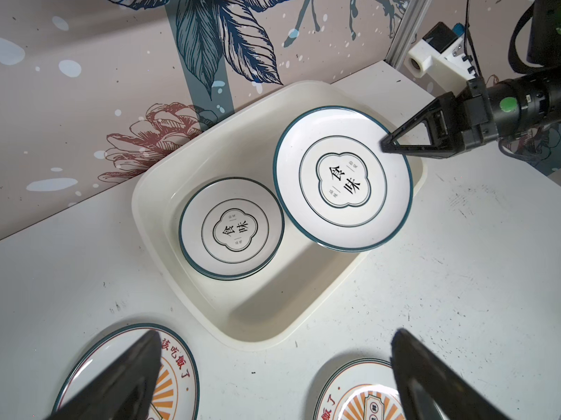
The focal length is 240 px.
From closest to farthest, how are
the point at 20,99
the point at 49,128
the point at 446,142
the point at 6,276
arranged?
the point at 446,142 < the point at 20,99 < the point at 49,128 < the point at 6,276

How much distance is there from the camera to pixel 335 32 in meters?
0.567

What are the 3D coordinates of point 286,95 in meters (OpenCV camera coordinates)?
(0.013, -0.229, 0.502)

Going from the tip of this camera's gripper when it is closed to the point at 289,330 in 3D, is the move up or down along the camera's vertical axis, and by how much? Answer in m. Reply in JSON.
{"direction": "down", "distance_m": 0.086}

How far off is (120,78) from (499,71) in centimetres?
82.3

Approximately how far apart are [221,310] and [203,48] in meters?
0.419

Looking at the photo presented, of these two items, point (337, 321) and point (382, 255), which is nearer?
point (337, 321)

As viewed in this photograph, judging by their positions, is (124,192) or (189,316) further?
(124,192)

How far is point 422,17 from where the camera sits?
65.4 centimetres

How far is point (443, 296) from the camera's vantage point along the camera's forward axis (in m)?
0.411

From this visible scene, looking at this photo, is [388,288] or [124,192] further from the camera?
[124,192]

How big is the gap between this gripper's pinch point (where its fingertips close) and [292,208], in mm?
185

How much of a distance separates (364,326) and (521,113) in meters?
0.320

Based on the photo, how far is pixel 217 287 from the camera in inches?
15.14

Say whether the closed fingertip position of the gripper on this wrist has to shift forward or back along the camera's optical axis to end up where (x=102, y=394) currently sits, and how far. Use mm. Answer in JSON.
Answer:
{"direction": "back", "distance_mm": 31}

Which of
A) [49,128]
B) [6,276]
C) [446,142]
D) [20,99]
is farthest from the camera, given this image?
[6,276]

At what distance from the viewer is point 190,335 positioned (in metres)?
0.357

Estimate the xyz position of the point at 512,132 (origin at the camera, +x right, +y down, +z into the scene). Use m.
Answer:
(0.259, -0.082, 0.268)

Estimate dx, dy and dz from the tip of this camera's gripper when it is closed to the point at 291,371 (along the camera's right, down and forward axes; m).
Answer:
(0.018, 0.169, 0.251)

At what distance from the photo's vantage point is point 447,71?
0.284 m

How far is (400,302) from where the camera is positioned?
401 mm

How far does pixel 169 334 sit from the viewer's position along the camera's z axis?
1.118ft

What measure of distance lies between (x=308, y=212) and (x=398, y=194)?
12.2 cm

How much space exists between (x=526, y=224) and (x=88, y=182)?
2.852 ft

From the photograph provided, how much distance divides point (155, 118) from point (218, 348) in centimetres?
39.3

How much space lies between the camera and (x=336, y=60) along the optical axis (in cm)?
63.4

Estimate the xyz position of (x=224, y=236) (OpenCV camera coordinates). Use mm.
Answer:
(-96, 42, 408)
